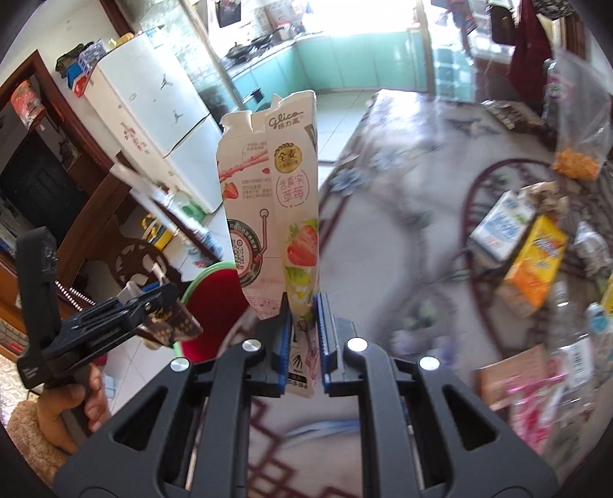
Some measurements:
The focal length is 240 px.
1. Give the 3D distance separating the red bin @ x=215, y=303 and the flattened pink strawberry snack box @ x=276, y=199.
486 millimeters.
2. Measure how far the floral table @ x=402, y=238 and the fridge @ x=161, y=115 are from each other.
1536 millimeters.
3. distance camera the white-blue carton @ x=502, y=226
213 millimeters.
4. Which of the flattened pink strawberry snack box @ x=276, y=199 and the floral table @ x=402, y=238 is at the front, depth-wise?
The flattened pink strawberry snack box.
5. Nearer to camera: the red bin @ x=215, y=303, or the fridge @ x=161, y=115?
The red bin.
